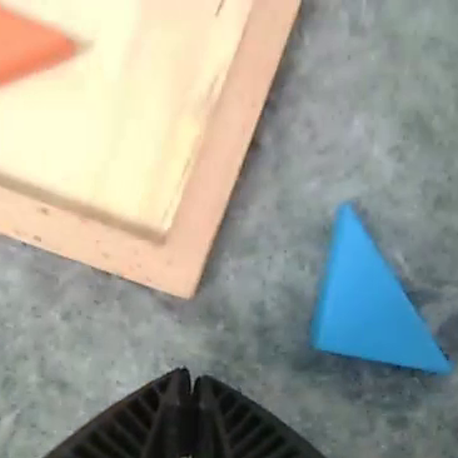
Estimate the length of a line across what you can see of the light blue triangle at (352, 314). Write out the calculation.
Actual size ≈ 2.4 cm
Edges: (311, 341), (400, 285)
Size in pixels = √((400 - 311)² + (341 - 285)²) = 105 px
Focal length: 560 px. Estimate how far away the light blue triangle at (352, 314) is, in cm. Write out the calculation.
Depth = focal length · actual size / size in pixels = 560 · 2.4 / 105 = 12.8 cm
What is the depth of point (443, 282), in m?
0.14
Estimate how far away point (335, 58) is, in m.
0.13
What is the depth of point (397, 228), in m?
0.14
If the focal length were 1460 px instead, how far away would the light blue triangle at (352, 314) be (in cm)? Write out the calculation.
Depth = focal length · actual size / size in pixels = 1460 · 2.4 / 105 = 33.4 cm
